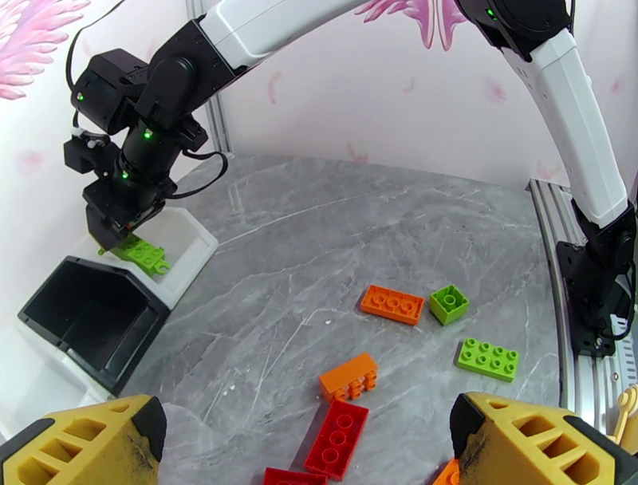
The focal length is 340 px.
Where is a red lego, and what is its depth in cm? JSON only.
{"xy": [331, 453], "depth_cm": 22.3}
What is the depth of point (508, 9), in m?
0.131
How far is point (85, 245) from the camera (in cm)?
37.7
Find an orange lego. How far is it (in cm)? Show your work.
Location: (395, 305)
Edges: (363, 297), (420, 312)
Apparent size = sqrt((420 - 363)^2 + (312 - 297)^2) = 59 px
True size: about 6.4 cm
Distance = focal length * true size / apparent size = 340 * 6.4 / 59 = 36.9 cm
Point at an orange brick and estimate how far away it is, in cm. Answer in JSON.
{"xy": [450, 468], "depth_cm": 20.3}
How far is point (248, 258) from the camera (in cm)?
44.5
